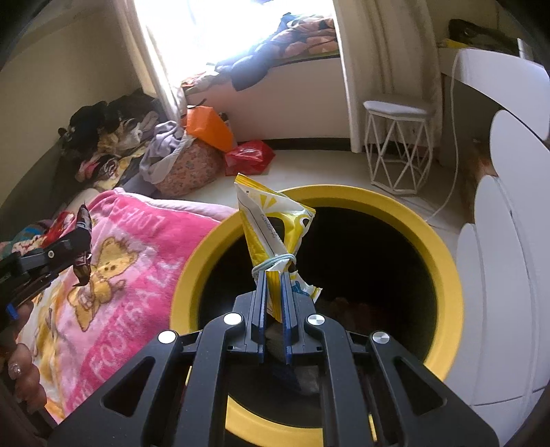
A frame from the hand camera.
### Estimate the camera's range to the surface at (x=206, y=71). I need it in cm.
It's about 144.0 cm away.

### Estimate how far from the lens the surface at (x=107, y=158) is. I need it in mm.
Around 1290 mm.

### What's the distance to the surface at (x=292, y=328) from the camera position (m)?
Roughly 0.077 m.

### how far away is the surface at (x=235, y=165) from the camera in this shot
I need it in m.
1.470 m.

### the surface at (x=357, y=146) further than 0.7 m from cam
yes

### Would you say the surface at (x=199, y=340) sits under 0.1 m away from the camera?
yes

